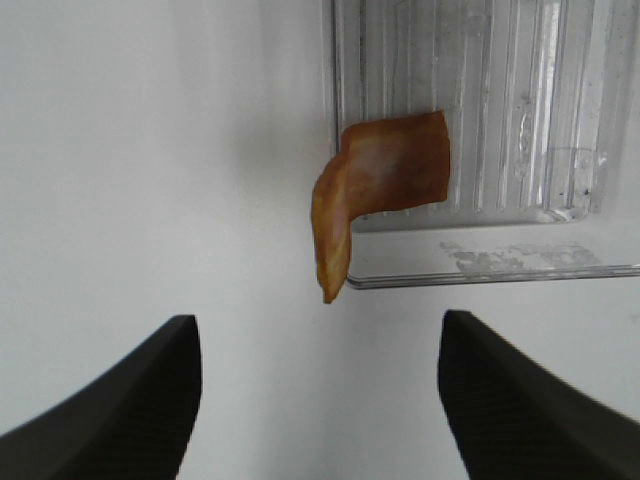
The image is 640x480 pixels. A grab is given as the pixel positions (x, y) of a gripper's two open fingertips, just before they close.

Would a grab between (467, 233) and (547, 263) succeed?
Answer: No

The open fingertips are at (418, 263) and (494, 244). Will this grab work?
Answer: No

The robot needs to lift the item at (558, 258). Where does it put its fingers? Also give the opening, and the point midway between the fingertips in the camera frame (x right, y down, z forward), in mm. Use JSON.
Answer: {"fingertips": [[455, 286], [458, 220]], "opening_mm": 32, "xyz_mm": [63, 17, 226]}

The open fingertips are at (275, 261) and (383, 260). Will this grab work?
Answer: Yes

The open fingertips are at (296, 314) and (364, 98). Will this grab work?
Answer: Yes

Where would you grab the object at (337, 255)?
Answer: [[279, 214], [371, 213]]

